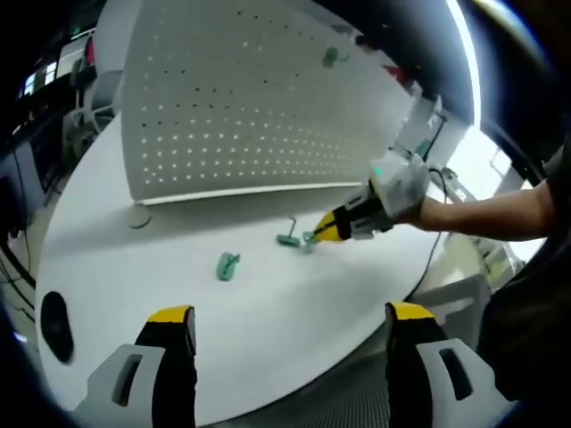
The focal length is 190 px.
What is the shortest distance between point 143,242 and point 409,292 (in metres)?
0.524

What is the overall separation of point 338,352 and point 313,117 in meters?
0.412

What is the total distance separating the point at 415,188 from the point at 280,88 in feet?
0.835

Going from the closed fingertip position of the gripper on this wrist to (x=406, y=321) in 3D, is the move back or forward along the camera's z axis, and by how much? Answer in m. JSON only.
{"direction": "back", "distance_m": 0.050}

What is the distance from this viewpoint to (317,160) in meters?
0.443

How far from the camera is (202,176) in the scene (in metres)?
0.316

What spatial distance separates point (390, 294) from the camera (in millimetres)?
315

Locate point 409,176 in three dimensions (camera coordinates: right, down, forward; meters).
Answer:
(0.134, -0.046, 0.175)

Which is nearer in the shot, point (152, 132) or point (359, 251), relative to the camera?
point (152, 132)

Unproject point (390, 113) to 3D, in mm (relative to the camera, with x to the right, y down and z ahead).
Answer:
(300, -307, 436)

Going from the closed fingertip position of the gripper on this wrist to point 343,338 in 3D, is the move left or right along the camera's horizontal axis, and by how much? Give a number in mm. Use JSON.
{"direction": "right", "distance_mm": 84}

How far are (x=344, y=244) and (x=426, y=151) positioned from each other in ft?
6.912

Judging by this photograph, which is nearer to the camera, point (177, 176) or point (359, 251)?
point (177, 176)

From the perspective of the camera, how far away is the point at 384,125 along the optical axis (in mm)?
462

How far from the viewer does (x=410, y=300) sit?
12.40 inches

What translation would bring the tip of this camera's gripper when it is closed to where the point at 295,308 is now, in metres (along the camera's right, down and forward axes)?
(0.013, 0.077, 0.125)

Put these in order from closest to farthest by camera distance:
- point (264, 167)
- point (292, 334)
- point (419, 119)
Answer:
point (292, 334), point (264, 167), point (419, 119)

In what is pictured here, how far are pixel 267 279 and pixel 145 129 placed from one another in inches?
11.45

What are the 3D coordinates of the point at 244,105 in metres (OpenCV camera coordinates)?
(-0.070, -0.179, 0.258)

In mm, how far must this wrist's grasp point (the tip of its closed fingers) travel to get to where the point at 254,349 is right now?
132

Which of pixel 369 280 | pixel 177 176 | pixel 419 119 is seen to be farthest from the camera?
pixel 419 119

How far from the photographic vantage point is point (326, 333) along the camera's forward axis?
0.751 ft

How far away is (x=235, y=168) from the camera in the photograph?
34.0 cm

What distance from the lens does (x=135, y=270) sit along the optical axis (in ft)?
0.645

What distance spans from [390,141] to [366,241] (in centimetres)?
38.2

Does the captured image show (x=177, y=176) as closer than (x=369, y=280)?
Yes

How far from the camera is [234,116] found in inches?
10.37
